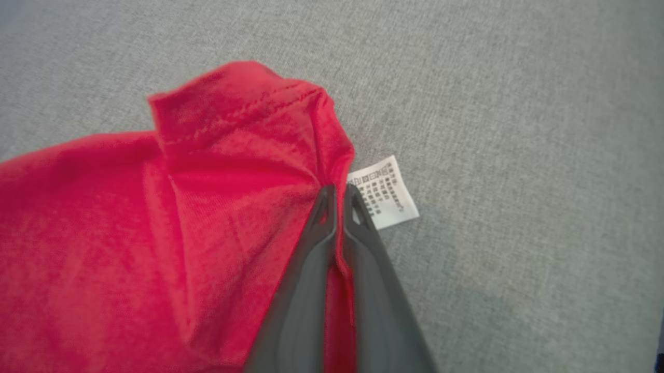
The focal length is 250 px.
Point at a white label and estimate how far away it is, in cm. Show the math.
Pixel: (376, 179)
Opposite edges: (369, 166), (394, 224)
Apparent span = sqrt((394 - 369)^2 + (224 - 166)^2) = 63 px
Physical span: about 2.5 cm
Depth = focal length * physical span / apparent span = 250 * 2.5 / 63 = 9.9 cm
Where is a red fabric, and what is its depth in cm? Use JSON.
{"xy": [153, 218], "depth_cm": 10.5}
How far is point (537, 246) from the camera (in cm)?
9.7
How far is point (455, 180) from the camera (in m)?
0.102
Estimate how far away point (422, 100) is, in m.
0.112
